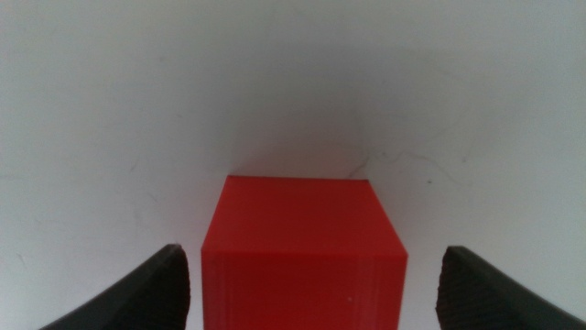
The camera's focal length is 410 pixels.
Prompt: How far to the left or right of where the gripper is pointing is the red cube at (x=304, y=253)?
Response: Left: 0.004 metres.

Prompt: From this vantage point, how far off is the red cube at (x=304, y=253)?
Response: 0.100 metres.

